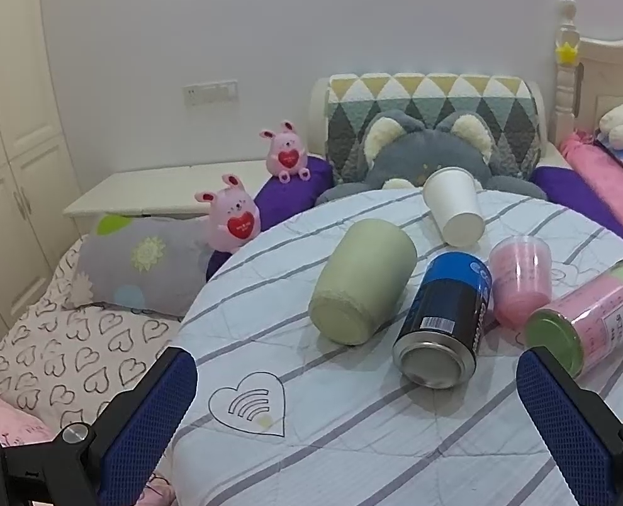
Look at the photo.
Say the depth of point [259, 454]. Reply in plain English.

The range from the camera to point [259, 454] is 24.8 centimeters.

Find the pink-and-green jar. Give the pixel, then the depth in centimeters. If it isn't there, say N/A.

[595, 316], 22.7 centimeters

What depth would a depth sensor at the camera report for the white paper cup? Reply in plain English. If it isn't there, say N/A.

Measured from the camera, the white paper cup is 41.8 centimeters away.

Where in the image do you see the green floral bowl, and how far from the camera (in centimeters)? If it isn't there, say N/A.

N/A

How much distance separates the camera from the round table at [362, 454]? Reply in plain English. If it isn't there, say N/A.

The round table at [362, 454] lies at roughly 23.9 centimeters from the camera.

Give the depth of the grey plush cushion at [429, 145] relative to the camera. Reply in plain English. If it isn't there, say N/A.

From the lens, the grey plush cushion at [429, 145] is about 95.1 centimeters away.

